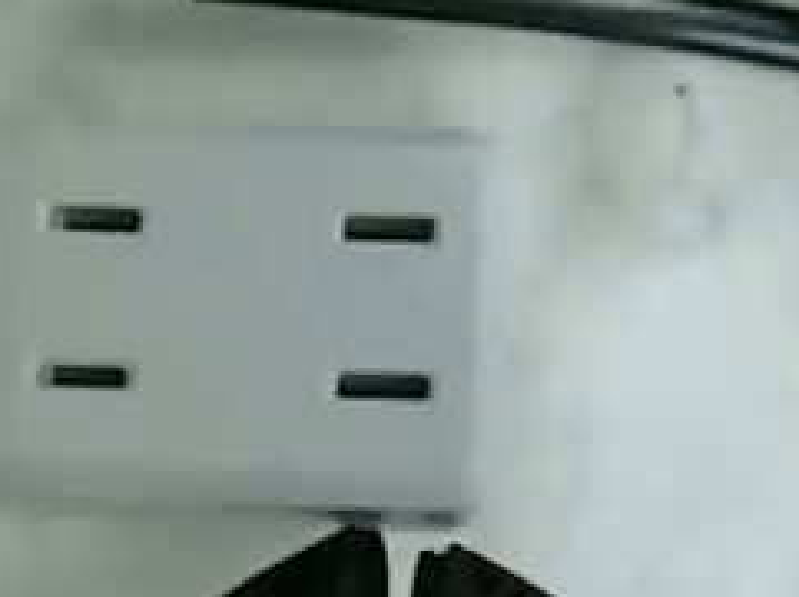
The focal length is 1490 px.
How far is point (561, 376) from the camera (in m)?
0.134
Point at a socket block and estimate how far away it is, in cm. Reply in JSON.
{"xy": [180, 353], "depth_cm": 12.4}
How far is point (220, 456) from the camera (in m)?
0.124
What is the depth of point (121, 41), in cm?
12.9
